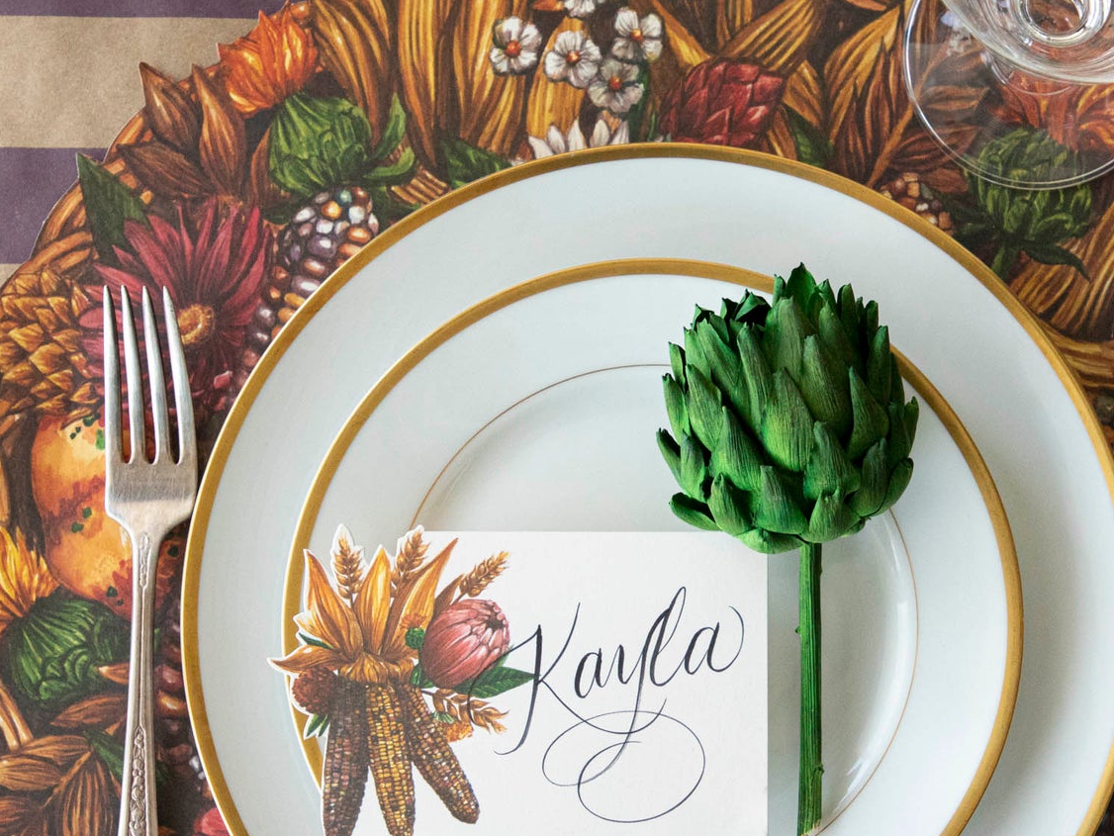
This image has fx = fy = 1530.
Input: What's the depth of the surface at (1088, 185) in this frame? In centimeters, please. Just the number.
Output: 45.9
Input: Estimate depth: the smaller white plate at pixel (610, 474). In centimeters, please. Just the number.
Output: 44.0
Input: What's the camera depth reading for the surface at (45, 653)? In centimeters, please. Just the number.
Output: 45.9
Input: From the silver fork at pixel (142, 524), how far is the smaller white plate at pixel (610, 474)? In centimeters, please. Just the number.
Output: 14.0
